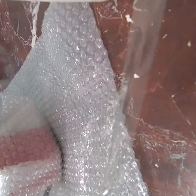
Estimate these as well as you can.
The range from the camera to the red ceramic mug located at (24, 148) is 11.3 inches.
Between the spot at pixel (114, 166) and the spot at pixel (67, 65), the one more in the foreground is the spot at pixel (114, 166).
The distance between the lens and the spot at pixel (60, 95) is 11.1 inches.
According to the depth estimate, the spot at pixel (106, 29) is 7.3 inches from the camera.
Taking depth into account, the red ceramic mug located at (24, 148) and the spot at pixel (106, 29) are 7.5 inches apart.
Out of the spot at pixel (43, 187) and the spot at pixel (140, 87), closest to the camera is the spot at pixel (140, 87).
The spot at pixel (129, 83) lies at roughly 6.9 inches from the camera.
